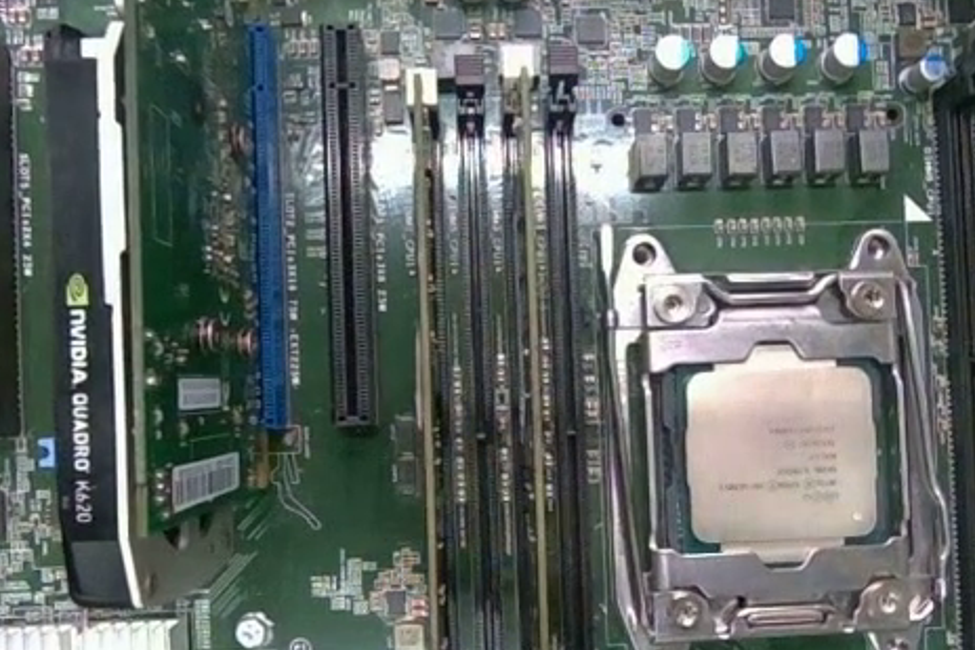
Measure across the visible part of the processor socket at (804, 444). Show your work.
Actual size ≈ 7.6 cm
Opposite edges: (606, 455), (933, 438)
Size in pixels = √((933 - 606)² + (455 - 438)²) = 327 px
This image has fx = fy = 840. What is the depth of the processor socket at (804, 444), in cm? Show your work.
Depth = focal length × actual size / size in pixels = 840 × 7.6 / 327 = 19.5 cm
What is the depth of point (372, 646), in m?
0.19
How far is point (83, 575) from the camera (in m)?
0.12
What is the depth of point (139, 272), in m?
0.12
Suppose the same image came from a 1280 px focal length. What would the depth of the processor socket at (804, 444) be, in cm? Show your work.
Depth = focal length × actual size / size in pixels = 1280 × 7.6 / 327 = 29.7 cm
